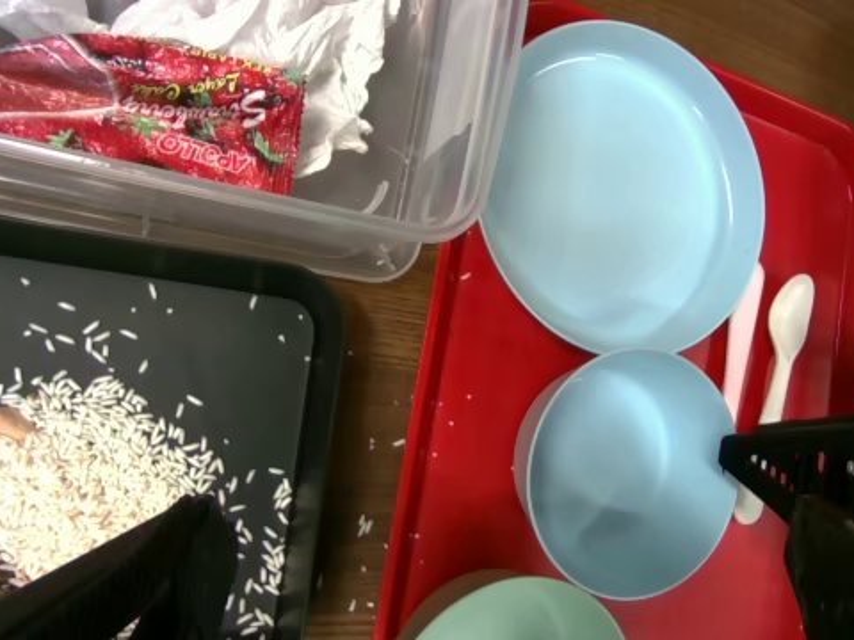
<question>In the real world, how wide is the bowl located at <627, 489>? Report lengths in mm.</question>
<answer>116 mm</answer>
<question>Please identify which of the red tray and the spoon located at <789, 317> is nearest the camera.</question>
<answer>the red tray</answer>
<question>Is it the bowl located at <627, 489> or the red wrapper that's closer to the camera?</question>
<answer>the red wrapper</answer>
